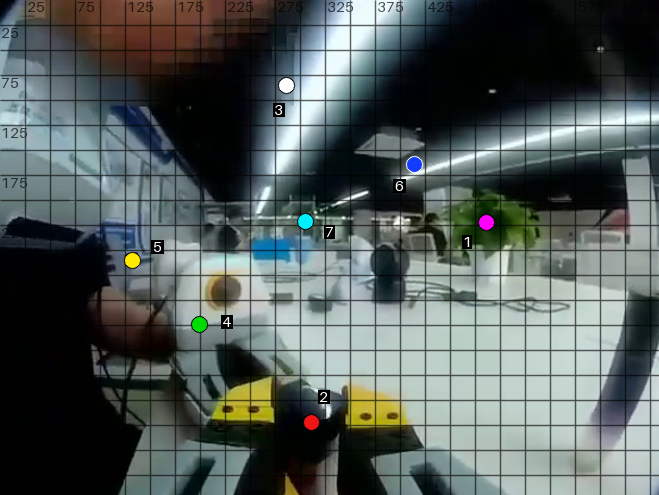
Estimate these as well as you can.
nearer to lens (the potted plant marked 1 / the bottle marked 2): bottle
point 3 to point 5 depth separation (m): 0.49
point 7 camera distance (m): 5.34
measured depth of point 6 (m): 4.43
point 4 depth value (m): 0.15
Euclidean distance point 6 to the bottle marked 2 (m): 4.89
